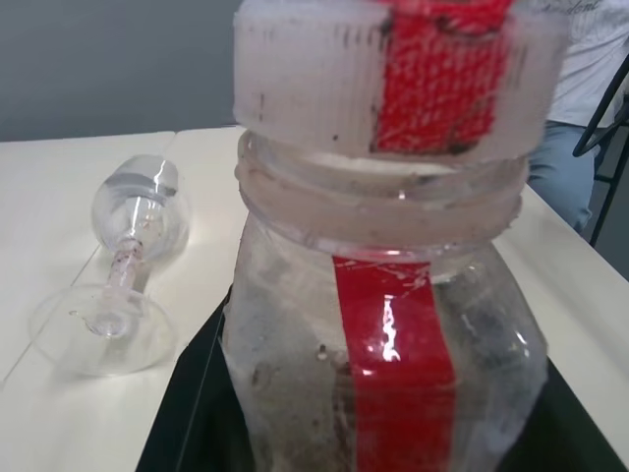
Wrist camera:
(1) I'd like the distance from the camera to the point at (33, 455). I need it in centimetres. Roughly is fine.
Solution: 19
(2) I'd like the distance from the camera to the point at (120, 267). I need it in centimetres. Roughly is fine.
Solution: 26
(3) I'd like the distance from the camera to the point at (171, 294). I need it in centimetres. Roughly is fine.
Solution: 28
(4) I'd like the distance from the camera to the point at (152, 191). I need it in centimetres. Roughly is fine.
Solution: 30
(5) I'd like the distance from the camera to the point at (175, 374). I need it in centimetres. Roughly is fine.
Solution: 7
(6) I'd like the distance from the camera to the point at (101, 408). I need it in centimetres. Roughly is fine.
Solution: 21
